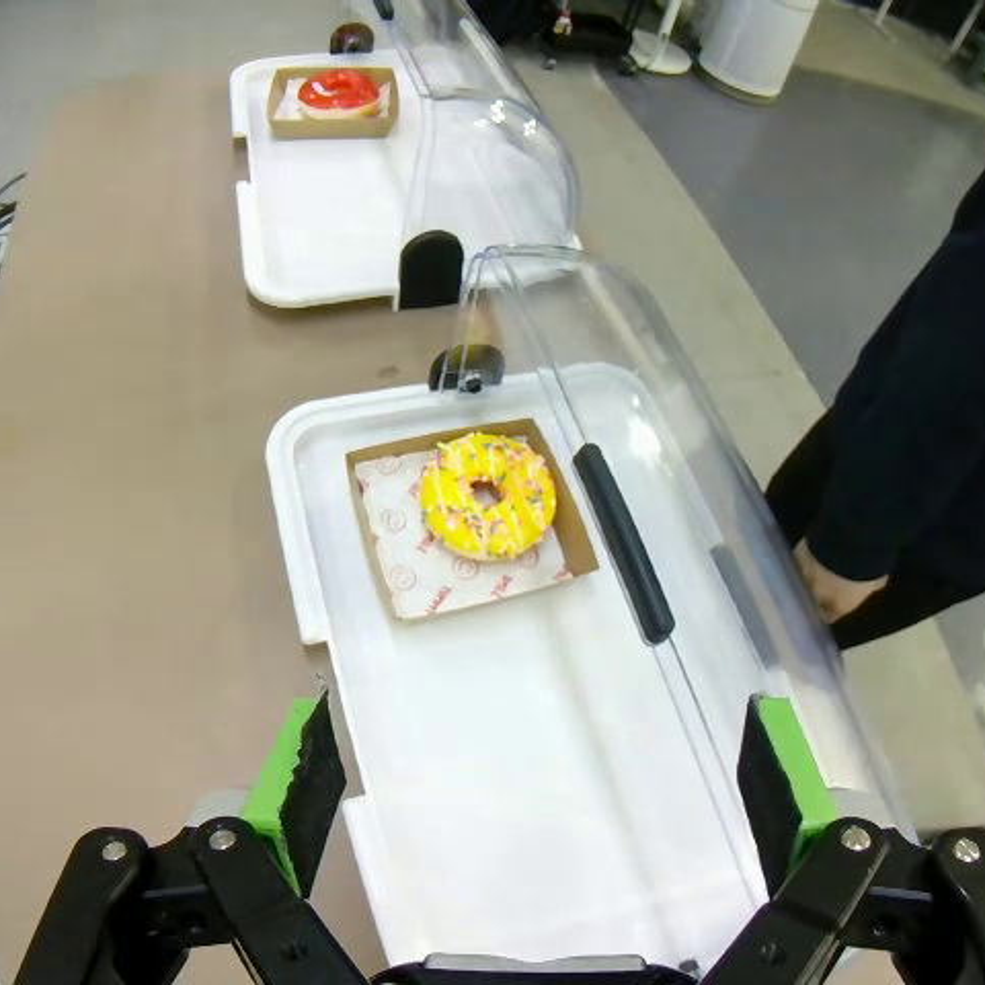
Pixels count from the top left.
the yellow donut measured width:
0.092 m
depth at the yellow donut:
0.493 m
